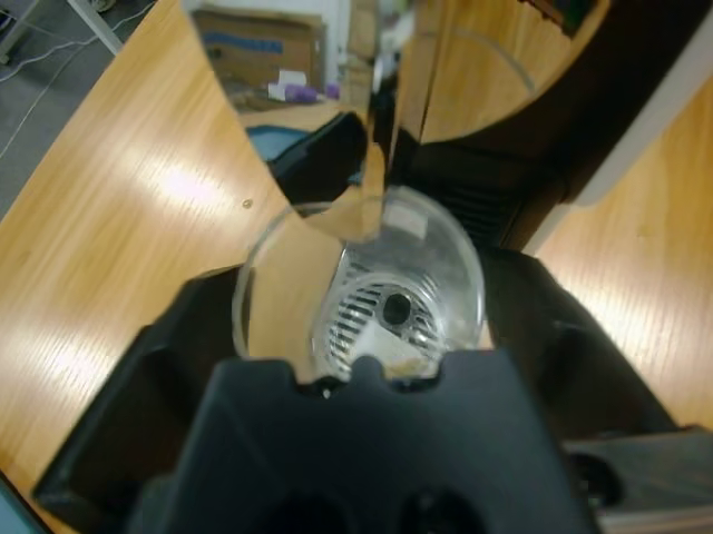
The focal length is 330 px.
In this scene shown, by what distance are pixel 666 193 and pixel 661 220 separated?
1.9 cm

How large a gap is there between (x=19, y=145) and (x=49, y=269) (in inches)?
76.16

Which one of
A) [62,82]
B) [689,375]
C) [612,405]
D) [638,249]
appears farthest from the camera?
[62,82]

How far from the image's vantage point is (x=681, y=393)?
163 mm

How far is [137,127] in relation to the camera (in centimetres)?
28.5

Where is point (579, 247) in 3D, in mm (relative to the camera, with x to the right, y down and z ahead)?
(125, -24, 192)

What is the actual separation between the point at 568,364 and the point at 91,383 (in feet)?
0.905

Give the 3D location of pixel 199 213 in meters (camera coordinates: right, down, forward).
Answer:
(-0.122, -0.056, 0.247)

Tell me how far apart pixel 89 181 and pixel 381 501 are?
351mm

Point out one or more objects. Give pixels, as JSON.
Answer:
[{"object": "cup", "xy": [362, 284]}]

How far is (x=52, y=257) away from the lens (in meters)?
0.259

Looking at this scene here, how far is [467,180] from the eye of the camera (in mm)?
84

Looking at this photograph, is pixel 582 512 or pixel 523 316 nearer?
pixel 582 512

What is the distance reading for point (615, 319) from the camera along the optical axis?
17.8 centimetres

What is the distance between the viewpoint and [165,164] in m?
0.267

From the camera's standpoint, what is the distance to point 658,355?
0.555 ft

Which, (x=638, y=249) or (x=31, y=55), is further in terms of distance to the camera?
(x=31, y=55)

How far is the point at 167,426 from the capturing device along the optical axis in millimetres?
76
